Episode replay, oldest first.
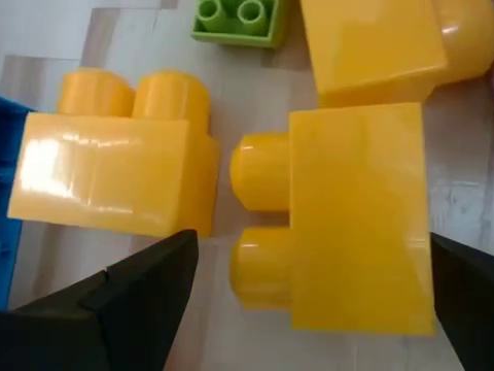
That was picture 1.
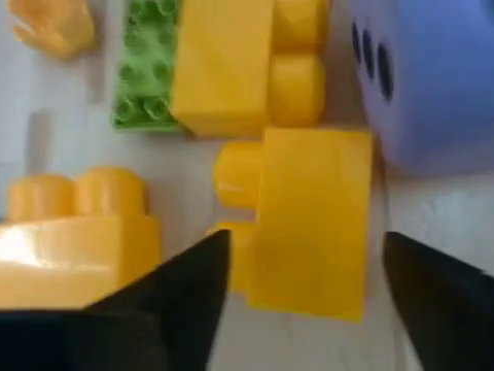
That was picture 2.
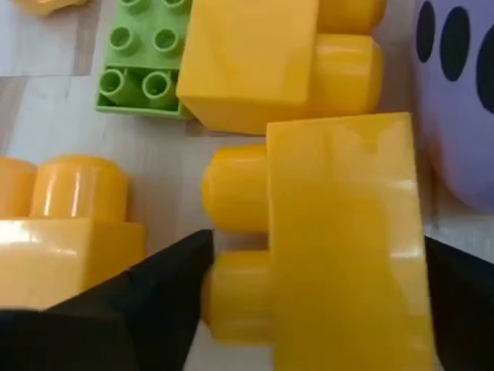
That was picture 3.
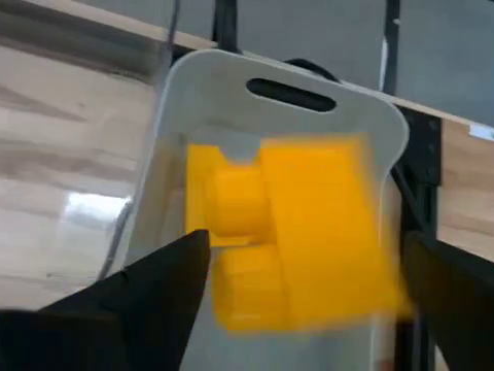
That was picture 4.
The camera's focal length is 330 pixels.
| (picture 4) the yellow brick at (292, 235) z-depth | 12.1 cm. |
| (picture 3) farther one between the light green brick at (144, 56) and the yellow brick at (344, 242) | The light green brick. |
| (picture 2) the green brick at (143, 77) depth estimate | 15.0 cm. |
